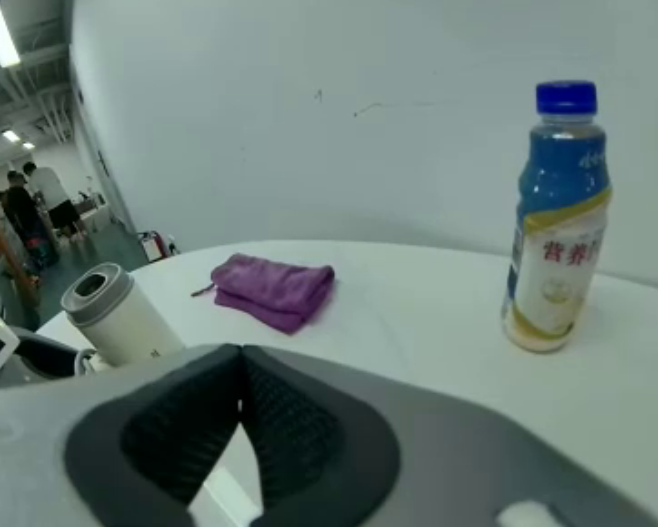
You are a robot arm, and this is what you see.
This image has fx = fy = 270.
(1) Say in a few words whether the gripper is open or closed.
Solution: Closed, with the fingertips together
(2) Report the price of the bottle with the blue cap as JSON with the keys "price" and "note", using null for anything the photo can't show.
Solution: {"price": null, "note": "The price can't be told from the photo."}
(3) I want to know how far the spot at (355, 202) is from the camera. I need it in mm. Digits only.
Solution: 455
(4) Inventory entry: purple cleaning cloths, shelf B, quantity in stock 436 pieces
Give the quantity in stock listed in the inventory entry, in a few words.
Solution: 436 pieces
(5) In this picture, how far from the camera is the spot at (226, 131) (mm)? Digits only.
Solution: 570
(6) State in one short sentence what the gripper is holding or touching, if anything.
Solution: The gripper isn't holding any object.
